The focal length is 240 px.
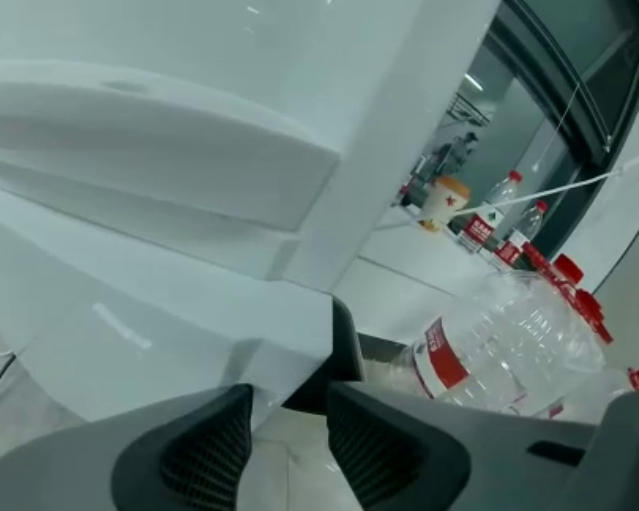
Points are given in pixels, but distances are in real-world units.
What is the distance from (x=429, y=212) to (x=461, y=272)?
0.561 ft

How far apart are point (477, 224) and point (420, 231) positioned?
171 millimetres

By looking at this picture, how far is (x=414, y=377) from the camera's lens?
48.2cm

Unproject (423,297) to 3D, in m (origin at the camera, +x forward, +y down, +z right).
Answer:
(0.552, 0.097, 0.250)

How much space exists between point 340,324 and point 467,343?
27.2 centimetres

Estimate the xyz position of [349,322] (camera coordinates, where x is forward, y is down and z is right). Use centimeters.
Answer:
(43.7, 12.5, 5.8)

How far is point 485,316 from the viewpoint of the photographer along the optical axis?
46.1 cm

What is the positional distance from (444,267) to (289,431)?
466 millimetres

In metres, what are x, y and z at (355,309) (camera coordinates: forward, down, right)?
(0.545, 0.125, 0.086)

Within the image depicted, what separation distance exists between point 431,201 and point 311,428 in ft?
1.621

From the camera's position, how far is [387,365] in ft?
2.162

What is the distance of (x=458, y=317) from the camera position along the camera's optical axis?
0.481 m

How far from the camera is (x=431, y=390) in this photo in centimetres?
43.4

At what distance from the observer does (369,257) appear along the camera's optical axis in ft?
1.558

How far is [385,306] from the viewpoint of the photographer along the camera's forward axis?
21.82 inches

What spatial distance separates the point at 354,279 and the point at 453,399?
1.108ft

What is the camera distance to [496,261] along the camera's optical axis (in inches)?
23.51

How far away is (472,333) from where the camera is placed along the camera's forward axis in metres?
0.454
